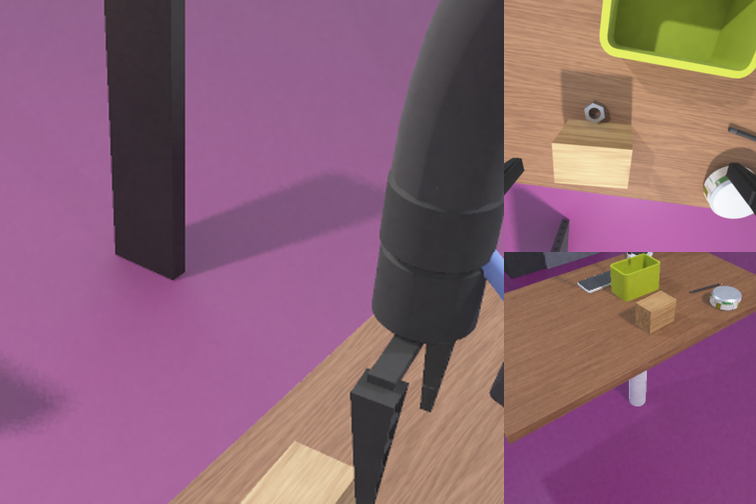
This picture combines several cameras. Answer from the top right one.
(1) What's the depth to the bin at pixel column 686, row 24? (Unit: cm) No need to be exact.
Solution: 22
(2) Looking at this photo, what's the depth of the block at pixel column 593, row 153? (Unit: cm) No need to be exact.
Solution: 21
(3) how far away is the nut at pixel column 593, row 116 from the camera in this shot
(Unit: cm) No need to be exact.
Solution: 26
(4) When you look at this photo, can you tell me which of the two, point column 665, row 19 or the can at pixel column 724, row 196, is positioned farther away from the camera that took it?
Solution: can at pixel column 724, row 196
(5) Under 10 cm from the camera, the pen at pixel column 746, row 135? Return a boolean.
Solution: False
